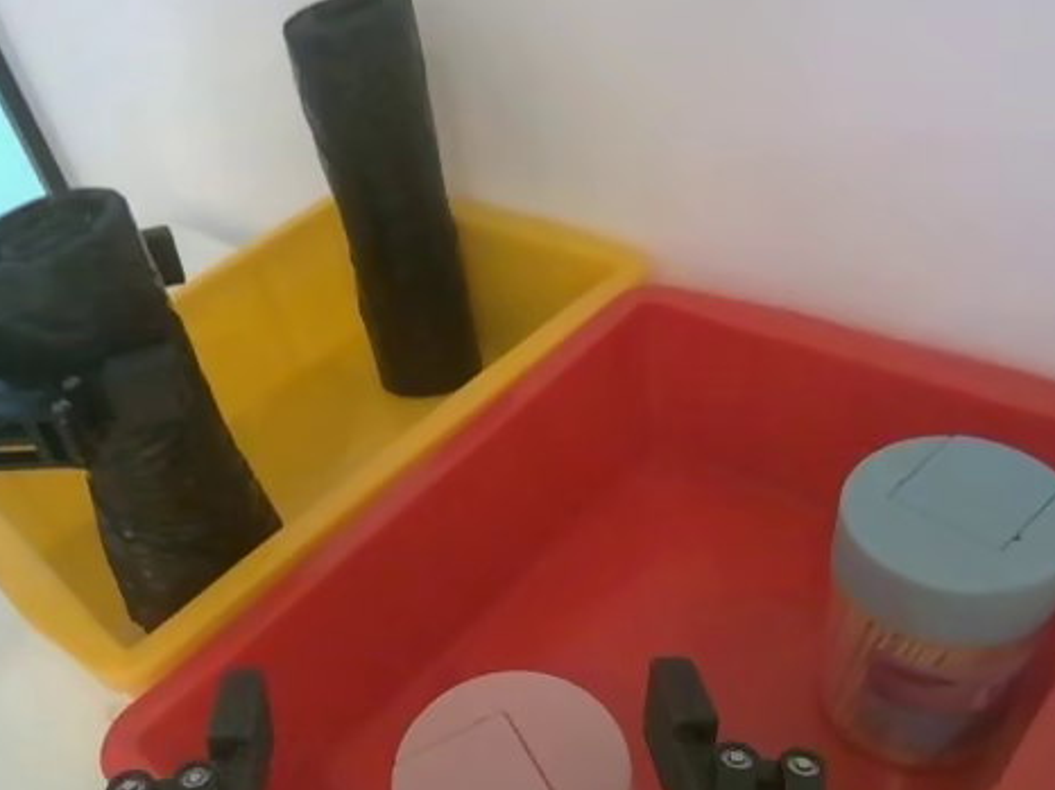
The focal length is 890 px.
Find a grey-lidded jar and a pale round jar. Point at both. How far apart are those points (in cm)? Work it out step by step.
Grey-lidded jar: pixel (945, 571), depth ≈ 18.9 cm
Pale round jar: pixel (510, 775), depth ≈ 17.8 cm
Offset across the image ≈ 10.2 cm
Depth offset = 18.9 − 17.8 = 1.1 cm
Straight-line distance = √(offset across the image² + depth offset²) = √(10.2² + 1.1²) = 10.3 cm
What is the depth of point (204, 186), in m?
0.554
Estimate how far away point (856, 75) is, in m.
0.245
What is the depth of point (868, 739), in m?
0.241
